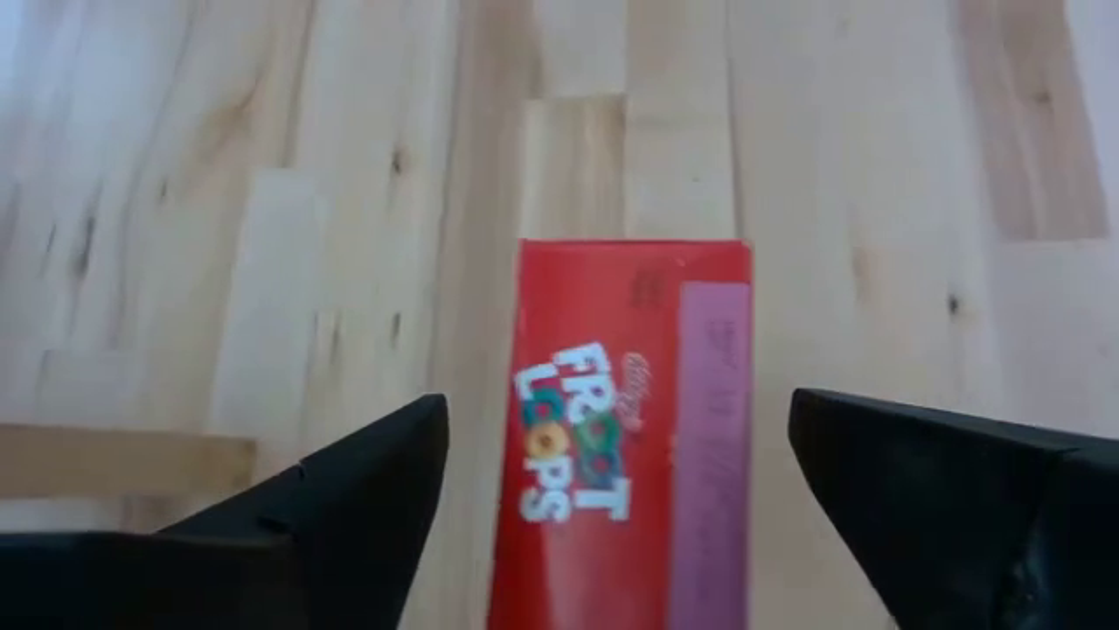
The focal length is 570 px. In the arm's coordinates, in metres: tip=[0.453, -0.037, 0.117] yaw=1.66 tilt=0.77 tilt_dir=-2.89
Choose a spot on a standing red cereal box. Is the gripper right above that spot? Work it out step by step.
Standing red cereal box: at (630, 429)
Going straight down, the gripper lands at: (617, 419)
Gap right in the image ~ 0.004 m
Gap up in the image ~ -0.005 m
Image right, in the arm's axes = (cos(yaw), sin(yaw)) = (cos(1.66), sin(1.66)) = (-0.089, 0.996)
Image up, in the arm's axes = (-sin(yaw), cos(yaw)) = (-0.996, -0.089)
Move = gap right * image right + gap up * image up = 0.004 * (-0.089, 0.996) + (-0.005) * (-0.996, -0.089) = (0.005, 0.004) m
Target = tip + move = (0.453, -0.037) + (0.005, 0.004) = (0.458, -0.033) m
Length of the move = sqrt(0.005**2 + 0.004**2) = 0.006 m
Lined up (within 0.02 m)? 0.006 < 0.02, so yes
